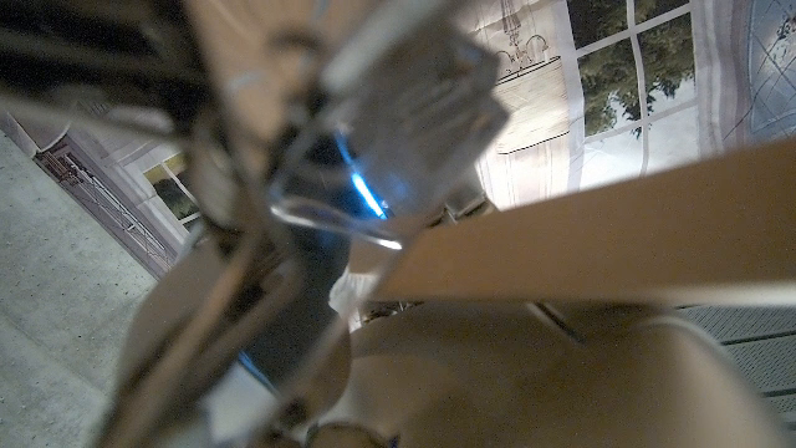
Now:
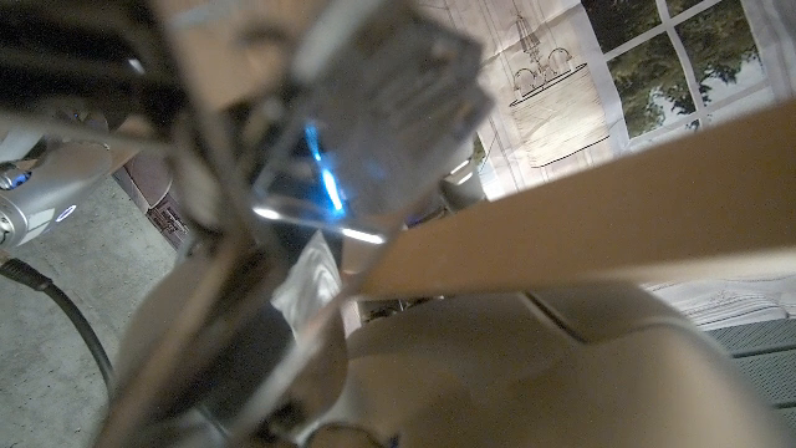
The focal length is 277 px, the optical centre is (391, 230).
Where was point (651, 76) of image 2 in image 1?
[611, 80]
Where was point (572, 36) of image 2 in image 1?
[551, 25]
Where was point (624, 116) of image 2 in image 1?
[585, 114]
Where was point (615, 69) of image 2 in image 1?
[583, 66]
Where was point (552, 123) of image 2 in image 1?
[522, 112]
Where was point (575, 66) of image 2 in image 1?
[549, 57]
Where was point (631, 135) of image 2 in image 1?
[587, 133]
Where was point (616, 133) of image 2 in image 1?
[575, 130]
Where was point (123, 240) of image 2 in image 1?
[1, 189]
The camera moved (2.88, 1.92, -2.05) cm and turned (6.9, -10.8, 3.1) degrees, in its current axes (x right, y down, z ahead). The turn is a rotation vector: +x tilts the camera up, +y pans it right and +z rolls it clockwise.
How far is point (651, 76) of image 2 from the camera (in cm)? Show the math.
Same point in image 1: (611, 80)
Lens distortion: small, but non-square pixels can throw off triangulation
Depth by eye ≈ 39.5 cm
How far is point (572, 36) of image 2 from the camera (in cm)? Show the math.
Same point in image 1: (551, 25)
Lens distortion: small, but non-square pixels can throw off triangulation
Depth by eye ≈ 40.6 cm
